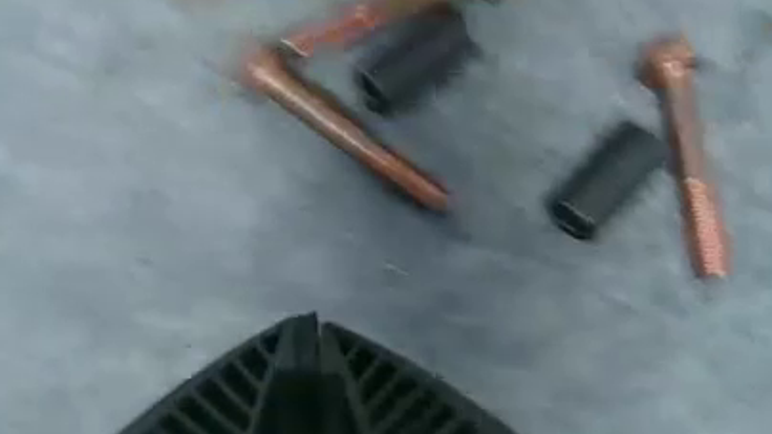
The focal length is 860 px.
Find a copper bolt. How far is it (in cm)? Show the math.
Position in the image: (669, 60)
Endpoints: (662, 37), (705, 278)
Size in pixels = √((705 − 662)² + (278 − 37)²) = 245 px
Real size ≈ 7.4 cm
Distance from the camera = focal length × real size ÷ size in pixels = 860 × 7.4 ÷ 245 = 26.0 cm
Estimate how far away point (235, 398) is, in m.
0.110
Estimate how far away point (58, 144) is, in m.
0.257
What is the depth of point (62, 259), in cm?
24.7
